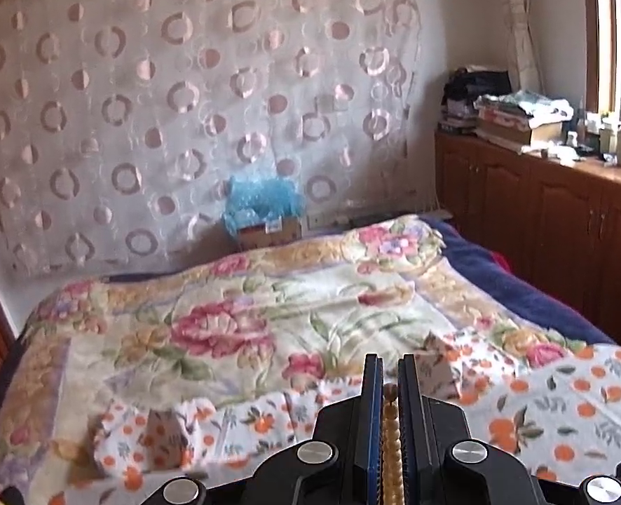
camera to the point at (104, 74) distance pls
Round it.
Around 1.7 m.

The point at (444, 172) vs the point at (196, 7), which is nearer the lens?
The point at (196, 7).

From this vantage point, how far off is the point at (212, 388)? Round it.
Around 0.9 m.

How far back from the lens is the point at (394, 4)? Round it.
Around 1.9 m.

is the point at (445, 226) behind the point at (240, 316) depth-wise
Yes.

